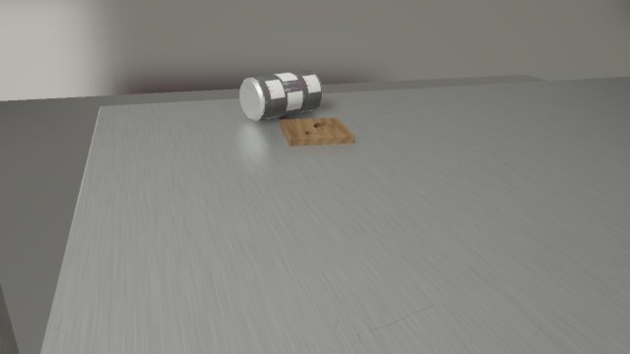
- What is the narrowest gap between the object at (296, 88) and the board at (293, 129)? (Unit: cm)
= 2.2
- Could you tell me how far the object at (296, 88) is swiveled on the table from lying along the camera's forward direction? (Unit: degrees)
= 50
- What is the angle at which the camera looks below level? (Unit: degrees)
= 23
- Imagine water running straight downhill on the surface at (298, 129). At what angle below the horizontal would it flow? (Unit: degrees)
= 0
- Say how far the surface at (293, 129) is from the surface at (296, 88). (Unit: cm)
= 10.0
